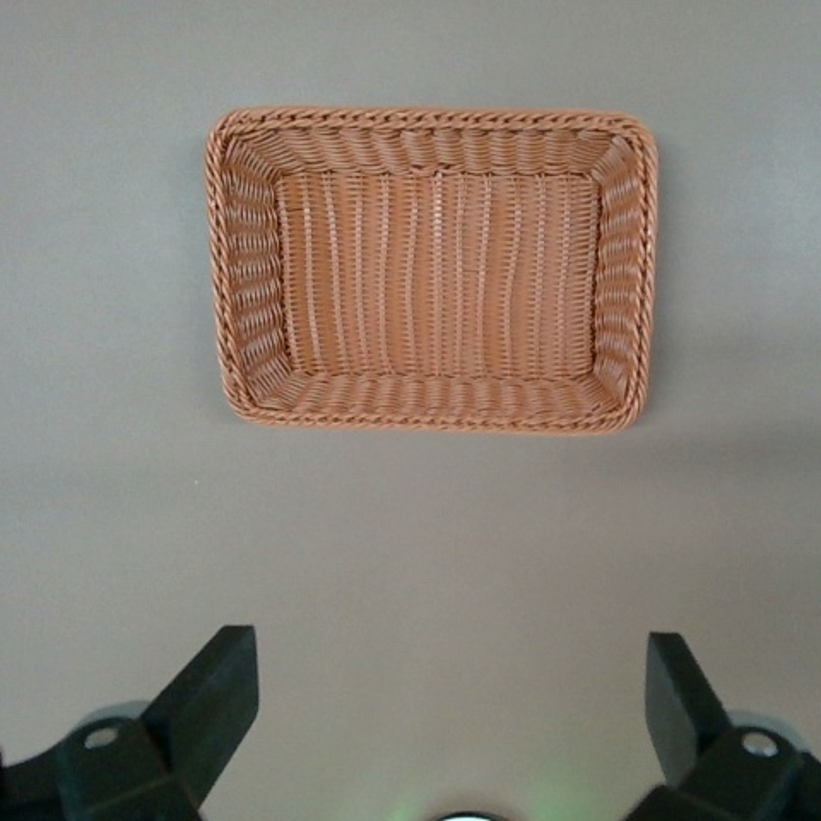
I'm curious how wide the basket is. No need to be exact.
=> Roughly 24 cm
